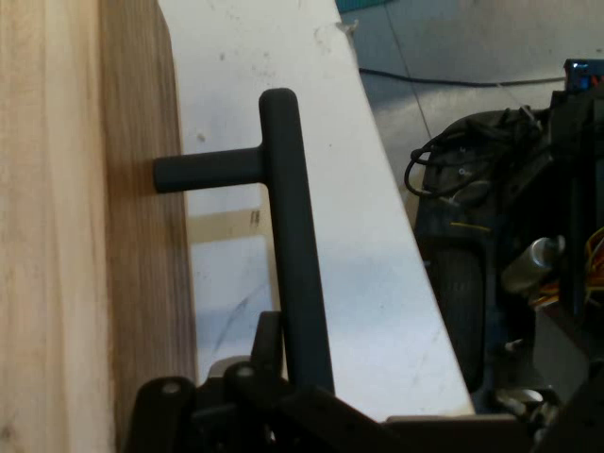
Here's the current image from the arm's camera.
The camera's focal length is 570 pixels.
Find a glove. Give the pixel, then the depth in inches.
This photo doesn't show any glove.
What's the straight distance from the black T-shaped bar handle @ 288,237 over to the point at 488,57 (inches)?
about 37.3 inches
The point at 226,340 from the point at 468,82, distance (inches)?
about 33.6 inches
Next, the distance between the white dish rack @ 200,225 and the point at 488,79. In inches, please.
I can't answer that: there isn't a white dish rack in the photo.
